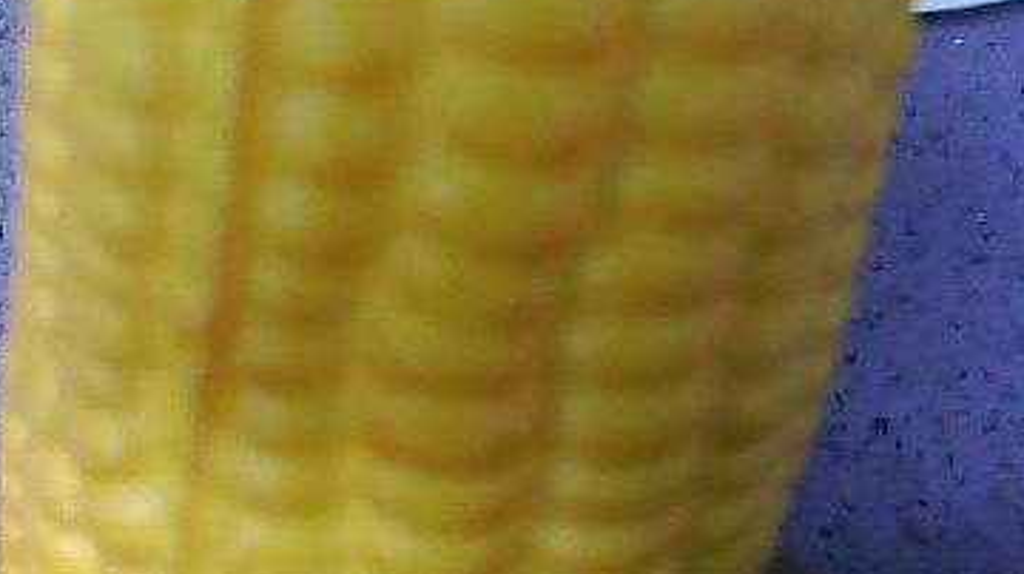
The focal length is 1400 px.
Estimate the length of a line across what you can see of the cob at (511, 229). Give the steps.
Actual span ≈ 4.5 cm
Edge pixels: (20, 197), (860, 252)
Span in the image = sqrt((860 - 20)^2 + (252 - 197)^2) = 842 px
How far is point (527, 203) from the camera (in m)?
0.067
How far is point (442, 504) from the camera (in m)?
0.072
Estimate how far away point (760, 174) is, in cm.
6.9
